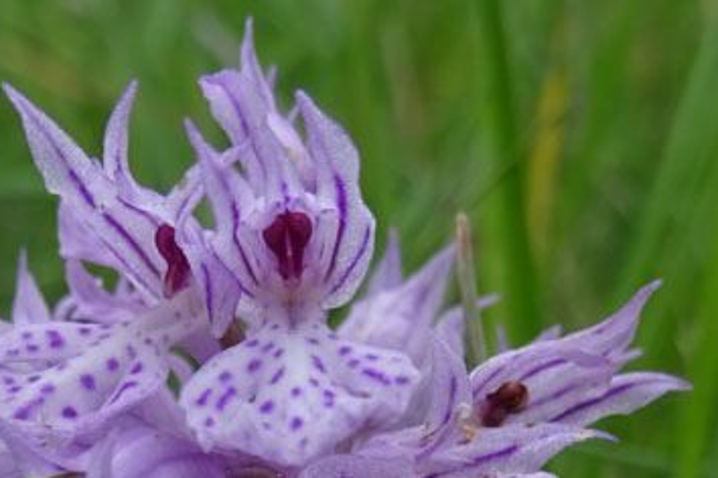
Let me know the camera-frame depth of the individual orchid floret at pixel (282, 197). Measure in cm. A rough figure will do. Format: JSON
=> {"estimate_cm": 9}
